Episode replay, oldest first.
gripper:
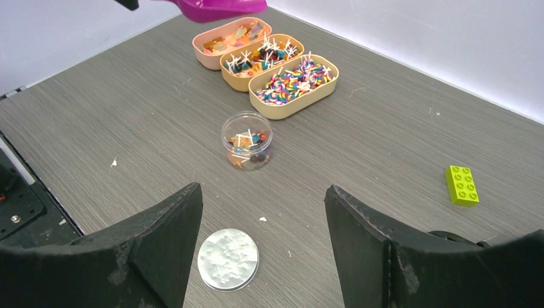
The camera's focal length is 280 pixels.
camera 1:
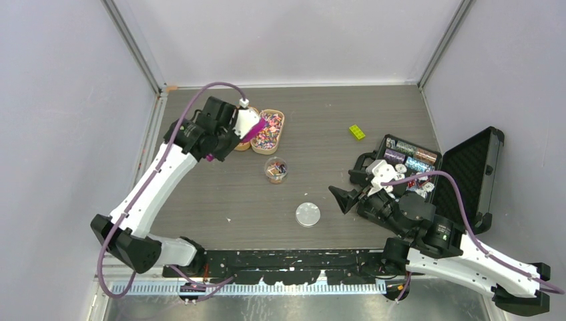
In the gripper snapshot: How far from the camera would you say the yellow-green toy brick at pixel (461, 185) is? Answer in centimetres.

43.7 cm

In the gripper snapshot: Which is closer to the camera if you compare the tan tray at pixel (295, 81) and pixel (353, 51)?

The tan tray at pixel (295, 81)

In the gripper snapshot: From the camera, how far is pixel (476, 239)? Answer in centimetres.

40.6 cm

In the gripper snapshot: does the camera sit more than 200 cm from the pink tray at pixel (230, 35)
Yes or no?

No

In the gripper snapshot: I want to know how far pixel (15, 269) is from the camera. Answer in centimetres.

4.3 cm

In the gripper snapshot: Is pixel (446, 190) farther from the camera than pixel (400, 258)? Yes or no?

Yes

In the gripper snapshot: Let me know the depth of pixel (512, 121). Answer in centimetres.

54.7 cm

